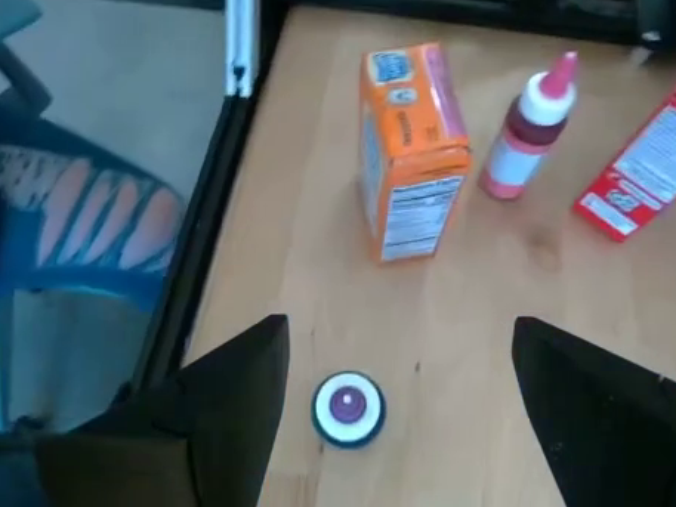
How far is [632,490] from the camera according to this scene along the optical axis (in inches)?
2.58

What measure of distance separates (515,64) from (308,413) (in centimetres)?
32.1

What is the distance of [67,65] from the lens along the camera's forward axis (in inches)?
56.23

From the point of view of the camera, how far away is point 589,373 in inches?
2.95

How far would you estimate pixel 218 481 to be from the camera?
0.068 m

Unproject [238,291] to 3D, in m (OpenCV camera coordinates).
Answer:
(-0.066, 0.026, 0.324)

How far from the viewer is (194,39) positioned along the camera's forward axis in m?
1.446

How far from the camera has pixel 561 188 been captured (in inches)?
13.59

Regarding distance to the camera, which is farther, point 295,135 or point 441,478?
point 295,135

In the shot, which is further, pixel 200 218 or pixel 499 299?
pixel 200 218

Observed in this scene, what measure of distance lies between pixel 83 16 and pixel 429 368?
5.502 feet

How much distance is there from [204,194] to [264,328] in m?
0.272

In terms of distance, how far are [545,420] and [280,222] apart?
0.272 metres

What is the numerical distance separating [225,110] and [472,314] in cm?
24.1

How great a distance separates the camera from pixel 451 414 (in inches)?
11.27

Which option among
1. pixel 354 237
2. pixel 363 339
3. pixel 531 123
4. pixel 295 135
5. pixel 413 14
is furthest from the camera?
pixel 413 14

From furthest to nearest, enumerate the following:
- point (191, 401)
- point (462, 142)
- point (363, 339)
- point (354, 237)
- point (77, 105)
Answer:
1. point (77, 105)
2. point (354, 237)
3. point (363, 339)
4. point (462, 142)
5. point (191, 401)

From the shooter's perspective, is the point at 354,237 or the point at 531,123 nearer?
the point at 531,123

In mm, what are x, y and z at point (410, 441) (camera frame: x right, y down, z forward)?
(43, 111, 281)

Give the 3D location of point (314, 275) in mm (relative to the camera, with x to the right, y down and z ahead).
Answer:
(-16, 15, 326)

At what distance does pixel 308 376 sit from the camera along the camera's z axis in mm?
299

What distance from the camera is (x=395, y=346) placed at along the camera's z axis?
11.97 inches

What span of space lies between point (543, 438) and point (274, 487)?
0.729ft
